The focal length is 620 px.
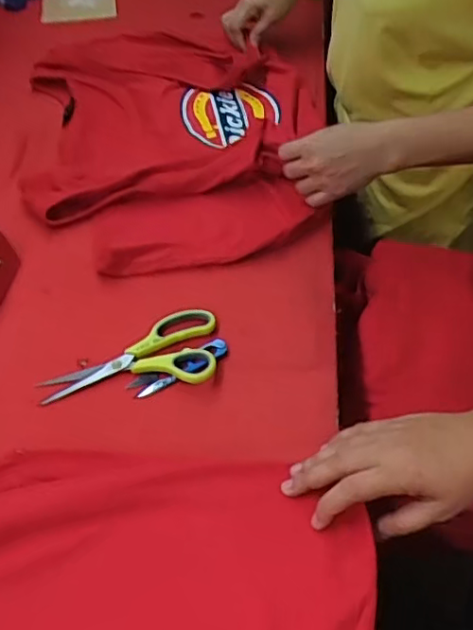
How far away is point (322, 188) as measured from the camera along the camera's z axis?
704mm

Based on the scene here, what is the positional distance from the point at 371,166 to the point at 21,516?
0.491 m

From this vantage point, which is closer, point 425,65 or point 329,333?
point 329,333

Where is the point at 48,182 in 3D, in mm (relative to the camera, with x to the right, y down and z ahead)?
(-230, -163, 773)

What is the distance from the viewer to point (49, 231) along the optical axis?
73.9 cm

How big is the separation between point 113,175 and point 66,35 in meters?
0.387

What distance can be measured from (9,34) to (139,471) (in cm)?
82.6

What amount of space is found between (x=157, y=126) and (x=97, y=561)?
587 millimetres

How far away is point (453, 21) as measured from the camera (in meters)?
0.644

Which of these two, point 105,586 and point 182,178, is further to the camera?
point 182,178

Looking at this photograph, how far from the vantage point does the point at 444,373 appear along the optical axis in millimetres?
689

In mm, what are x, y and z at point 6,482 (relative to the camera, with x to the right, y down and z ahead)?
(-197, 144, 537)

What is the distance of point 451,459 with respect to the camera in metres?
0.478

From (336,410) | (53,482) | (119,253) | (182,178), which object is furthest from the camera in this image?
(182,178)

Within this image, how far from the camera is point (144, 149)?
828 millimetres

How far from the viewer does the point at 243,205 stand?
0.753 meters

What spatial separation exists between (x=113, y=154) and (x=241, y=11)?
317 millimetres

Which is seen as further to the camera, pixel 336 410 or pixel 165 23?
pixel 165 23

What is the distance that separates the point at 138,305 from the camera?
671 millimetres

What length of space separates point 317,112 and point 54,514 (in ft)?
2.048

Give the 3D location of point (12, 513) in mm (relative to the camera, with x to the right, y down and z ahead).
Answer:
(-184, 163, 515)

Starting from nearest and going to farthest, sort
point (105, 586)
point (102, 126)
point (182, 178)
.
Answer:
point (105, 586) → point (182, 178) → point (102, 126)

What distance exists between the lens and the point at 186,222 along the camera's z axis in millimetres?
734
